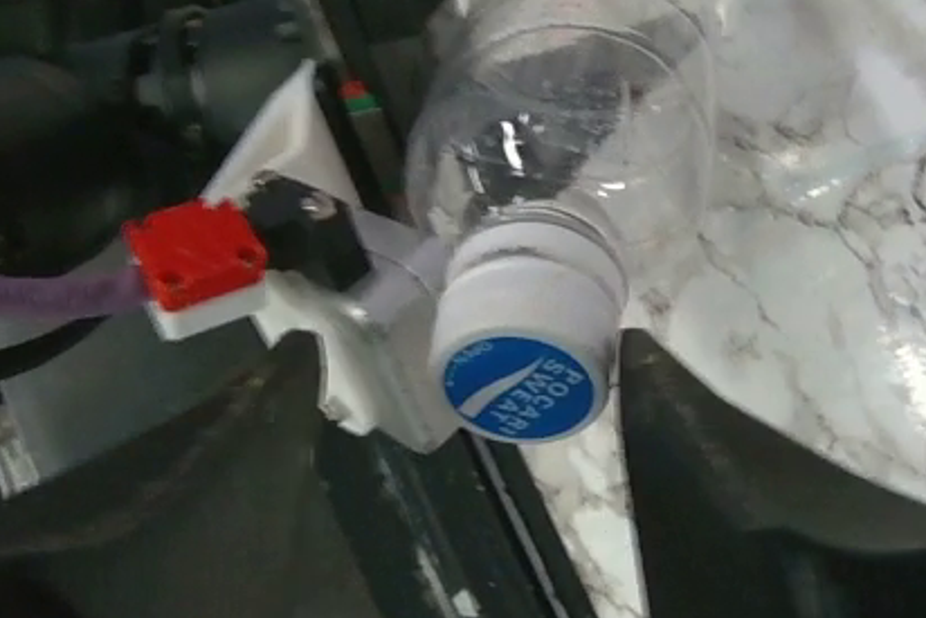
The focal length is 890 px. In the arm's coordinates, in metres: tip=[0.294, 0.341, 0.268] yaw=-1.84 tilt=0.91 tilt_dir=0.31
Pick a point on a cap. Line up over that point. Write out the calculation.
Cap: pixel (520, 371)
Spot straight below the gripper: (468, 346)
Gap right in the image ≈ 0.016 m
Gap up in the image ≈ 0.000 m
Image right, in the arm's axes = (cos(yaw), sin(yaw)) = (cos(-1.84), sin(-1.84)) = (-0.266, -0.964)
Image up, in the arm's axes = (-sin(yaw), cos(yaw)) = (0.964, -0.266)
Move = gap right × image right + gap up × image up = 0.016 × (-0.266, -0.964) + 0.000 × (0.964, -0.266) = (-0.004, -0.015) m
New position = tip + move = (0.294, 0.341) + (-0.004, -0.015) = (0.290, 0.326) m
Length of the move = √((-0.004)² + (-0.015)²) = 0.016 m
Lined up already (within 0.02 m)? 0.016 < 0.02, so yes
